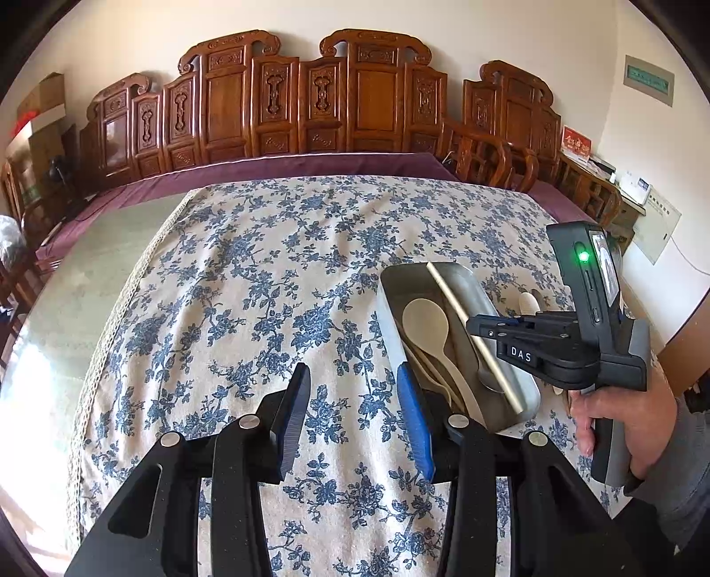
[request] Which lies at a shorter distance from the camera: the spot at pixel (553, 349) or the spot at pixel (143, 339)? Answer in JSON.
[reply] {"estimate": "spot at pixel (553, 349)"}
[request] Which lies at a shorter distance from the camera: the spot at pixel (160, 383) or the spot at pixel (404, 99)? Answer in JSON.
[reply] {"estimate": "spot at pixel (160, 383)"}
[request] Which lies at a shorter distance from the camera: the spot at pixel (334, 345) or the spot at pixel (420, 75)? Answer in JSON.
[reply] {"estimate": "spot at pixel (334, 345)"}
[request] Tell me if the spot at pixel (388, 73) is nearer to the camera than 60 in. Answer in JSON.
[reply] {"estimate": true}
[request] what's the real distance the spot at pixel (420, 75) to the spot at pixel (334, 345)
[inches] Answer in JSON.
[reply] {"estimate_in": 53}
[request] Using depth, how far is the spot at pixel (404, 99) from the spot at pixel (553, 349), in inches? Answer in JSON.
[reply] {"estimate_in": 52}
